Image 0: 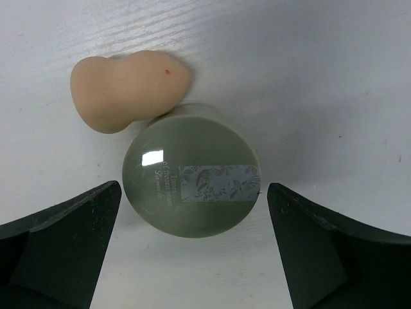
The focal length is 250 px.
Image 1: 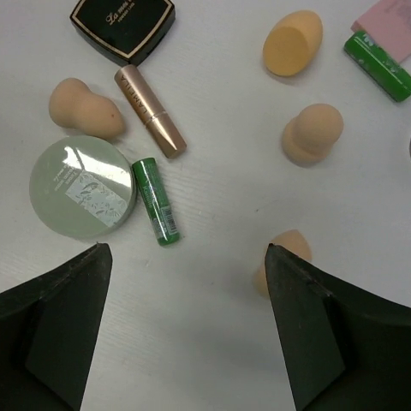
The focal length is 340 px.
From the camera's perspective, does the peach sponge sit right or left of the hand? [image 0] left
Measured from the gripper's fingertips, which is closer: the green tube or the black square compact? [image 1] the green tube
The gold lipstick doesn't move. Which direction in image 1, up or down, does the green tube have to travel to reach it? up
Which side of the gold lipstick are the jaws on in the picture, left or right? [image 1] right
